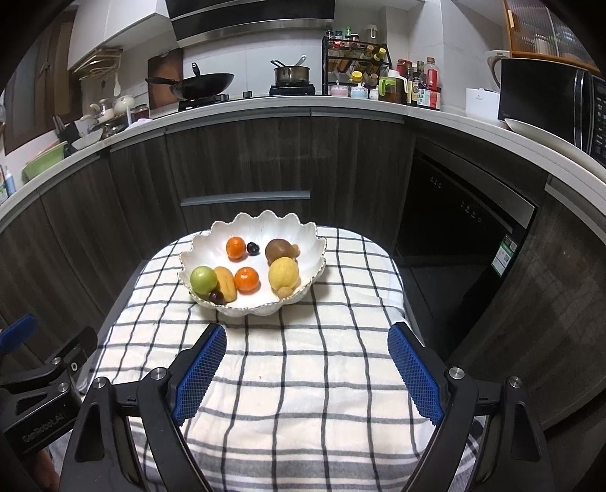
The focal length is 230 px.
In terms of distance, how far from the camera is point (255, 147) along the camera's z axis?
2.646ft

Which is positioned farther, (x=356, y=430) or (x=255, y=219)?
(x=255, y=219)

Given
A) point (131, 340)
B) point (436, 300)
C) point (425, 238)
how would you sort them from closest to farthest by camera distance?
point (131, 340), point (436, 300), point (425, 238)

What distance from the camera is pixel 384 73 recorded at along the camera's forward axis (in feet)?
2.906

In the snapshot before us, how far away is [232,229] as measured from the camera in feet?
1.714

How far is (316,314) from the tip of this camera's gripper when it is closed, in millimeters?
272

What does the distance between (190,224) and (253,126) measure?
544mm

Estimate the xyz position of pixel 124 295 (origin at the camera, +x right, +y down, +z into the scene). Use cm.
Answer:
(-97.6, 19.0, 96.4)

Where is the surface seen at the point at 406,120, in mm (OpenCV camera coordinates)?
(388, -543, 726)

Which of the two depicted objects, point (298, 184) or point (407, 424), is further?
point (298, 184)

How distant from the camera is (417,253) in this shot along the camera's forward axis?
846 millimetres

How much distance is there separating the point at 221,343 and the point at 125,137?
1113 mm

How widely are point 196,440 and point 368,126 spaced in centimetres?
99.2

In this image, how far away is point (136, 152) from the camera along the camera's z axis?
2.463ft

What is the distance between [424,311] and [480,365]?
365 millimetres

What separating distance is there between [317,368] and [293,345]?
0.180ft

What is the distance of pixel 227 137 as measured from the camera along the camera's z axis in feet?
2.542

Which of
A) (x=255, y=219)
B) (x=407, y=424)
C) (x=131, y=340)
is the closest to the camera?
(x=407, y=424)

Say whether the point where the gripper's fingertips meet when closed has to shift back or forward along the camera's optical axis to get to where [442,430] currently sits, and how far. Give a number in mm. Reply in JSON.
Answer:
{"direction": "back", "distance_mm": 83}

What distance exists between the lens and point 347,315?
39.0cm

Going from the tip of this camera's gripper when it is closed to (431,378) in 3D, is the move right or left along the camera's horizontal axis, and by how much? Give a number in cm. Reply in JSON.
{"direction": "right", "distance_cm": 4.4}

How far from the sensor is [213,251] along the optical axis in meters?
0.490

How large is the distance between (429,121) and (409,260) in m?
0.567

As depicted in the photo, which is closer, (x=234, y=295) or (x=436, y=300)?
(x=234, y=295)

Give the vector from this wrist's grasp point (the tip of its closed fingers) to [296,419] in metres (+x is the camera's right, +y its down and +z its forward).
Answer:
(-0.014, 0.169, 0.120)

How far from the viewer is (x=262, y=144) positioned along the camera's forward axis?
801mm

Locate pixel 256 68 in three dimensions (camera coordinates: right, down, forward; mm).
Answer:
(-289, -1122, 1003)
